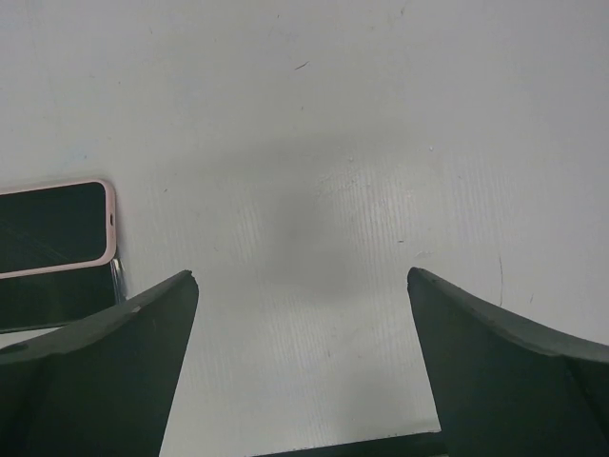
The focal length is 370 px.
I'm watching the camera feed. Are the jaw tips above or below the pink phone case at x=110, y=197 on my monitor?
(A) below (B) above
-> (A) below
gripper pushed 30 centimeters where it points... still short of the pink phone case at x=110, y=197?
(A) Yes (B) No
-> (B) No
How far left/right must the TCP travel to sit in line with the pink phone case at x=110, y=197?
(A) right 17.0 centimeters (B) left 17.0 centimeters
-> (B) left 17.0 centimeters
